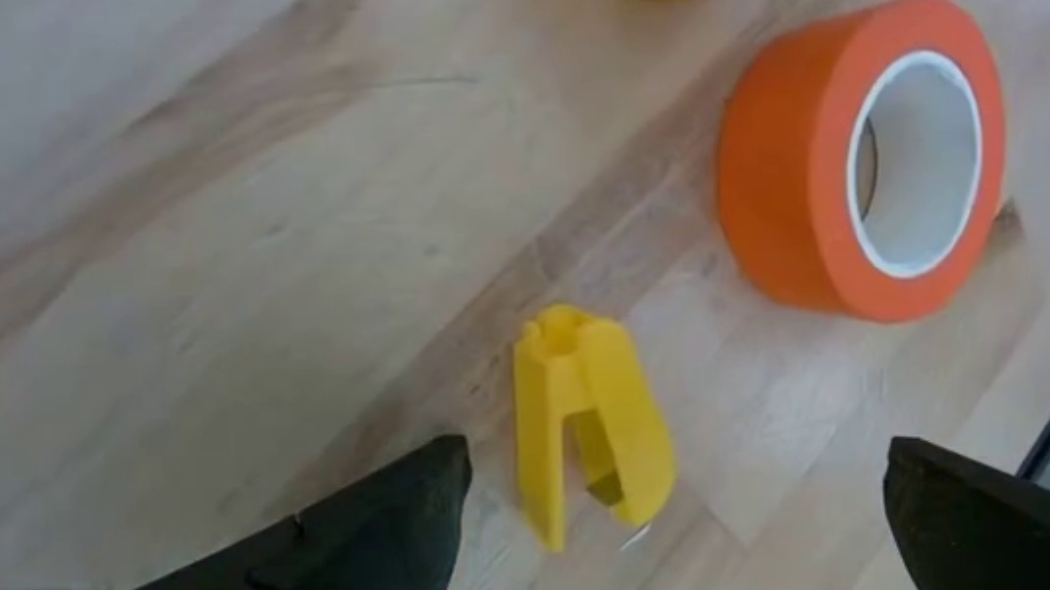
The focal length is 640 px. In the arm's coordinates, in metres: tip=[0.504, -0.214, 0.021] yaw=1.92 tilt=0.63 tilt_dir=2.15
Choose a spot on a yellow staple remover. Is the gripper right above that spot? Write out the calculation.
Yellow staple remover: at (588, 435)
Spot straight below the gripper: (666, 454)
Error right in the image ≈ -0.012 m
Error up in the image ≈ 0.004 m
Image right, in the arm's axes = (cos(yaw), sin(yaw)) = (cos(1.92), sin(1.92)) = (-0.342, 0.940)
Image up, in the arm's axes = (-sin(yaw), cos(yaw)) = (-0.940, -0.342)
Move = error right × image right + error up × image up = -0.012 × (-0.342, 0.940) + 0.004 × (-0.940, -0.342) = (0.000, -0.013) m
Goal = tip + move = (0.504, -0.214) + (0.000, -0.013) = (0.504, -0.227) m
Length of the move = √(0.000² + (-0.013)²) = 0.013 m
Lined up (within 0.02 m)? 0.013 < 0.02, so yes
